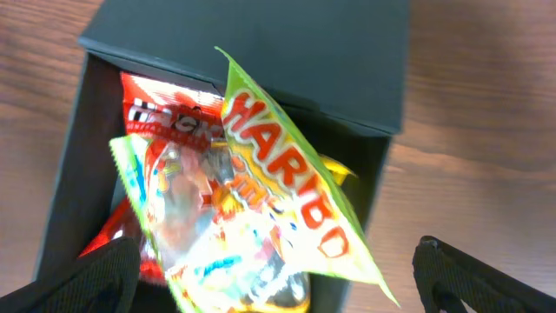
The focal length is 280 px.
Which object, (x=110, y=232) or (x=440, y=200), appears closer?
(x=110, y=232)

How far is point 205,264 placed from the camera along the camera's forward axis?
16.8 centimetres

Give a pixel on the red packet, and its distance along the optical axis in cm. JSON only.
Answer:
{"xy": [169, 103], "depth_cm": 21.6}

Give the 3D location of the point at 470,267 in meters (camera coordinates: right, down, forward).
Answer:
(0.049, 0.028, 0.070)

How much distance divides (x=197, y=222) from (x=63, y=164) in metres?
0.089

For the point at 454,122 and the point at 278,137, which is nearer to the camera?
the point at 278,137

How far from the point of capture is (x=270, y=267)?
18.7 centimetres

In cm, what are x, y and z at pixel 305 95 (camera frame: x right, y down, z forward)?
(1.8, -3.7, 17.3)

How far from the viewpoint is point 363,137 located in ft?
0.675

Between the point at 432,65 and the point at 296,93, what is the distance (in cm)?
15.9

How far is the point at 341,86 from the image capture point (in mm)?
178

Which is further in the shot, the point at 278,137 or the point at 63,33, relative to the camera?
the point at 63,33

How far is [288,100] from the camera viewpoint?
171 millimetres

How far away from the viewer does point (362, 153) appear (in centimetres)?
20.9

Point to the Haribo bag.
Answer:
[278,200]

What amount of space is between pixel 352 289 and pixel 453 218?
117 mm

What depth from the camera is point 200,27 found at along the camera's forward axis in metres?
0.173

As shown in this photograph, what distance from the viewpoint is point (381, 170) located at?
178mm
